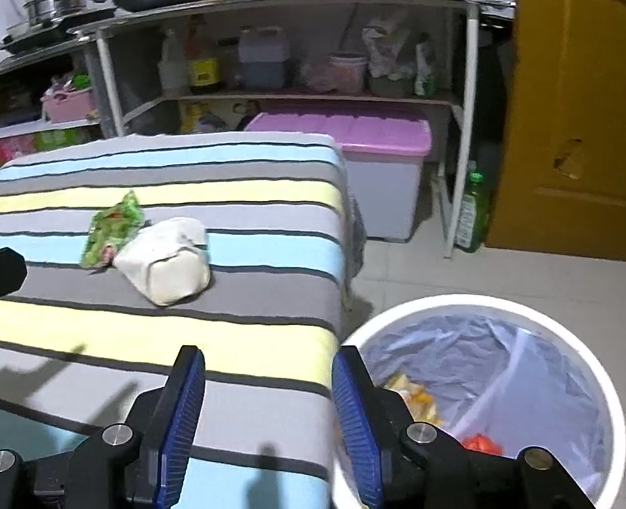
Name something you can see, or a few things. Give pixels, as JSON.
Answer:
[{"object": "bin", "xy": [588, 348]}]

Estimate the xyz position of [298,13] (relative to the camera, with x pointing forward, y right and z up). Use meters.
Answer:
(1.190, -0.028, 0.818)

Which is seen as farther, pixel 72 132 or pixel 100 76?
pixel 72 132

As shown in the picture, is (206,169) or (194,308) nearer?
(194,308)

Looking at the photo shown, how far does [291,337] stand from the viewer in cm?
25.6

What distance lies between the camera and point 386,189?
1.100 meters

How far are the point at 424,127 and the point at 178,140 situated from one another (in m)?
0.799

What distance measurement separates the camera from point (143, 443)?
7.2cm

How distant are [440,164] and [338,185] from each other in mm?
1091

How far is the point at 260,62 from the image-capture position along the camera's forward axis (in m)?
1.191

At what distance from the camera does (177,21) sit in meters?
1.146

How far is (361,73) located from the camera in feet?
3.844

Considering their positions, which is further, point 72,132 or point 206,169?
point 72,132

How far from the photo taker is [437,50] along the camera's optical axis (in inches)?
45.09

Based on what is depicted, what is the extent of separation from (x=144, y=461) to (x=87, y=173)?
1.717 ft

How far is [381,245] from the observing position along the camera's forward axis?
1213 millimetres

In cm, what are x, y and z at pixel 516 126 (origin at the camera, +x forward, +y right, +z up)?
(94.7, 55.8, 34.1)

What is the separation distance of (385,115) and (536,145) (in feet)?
1.578
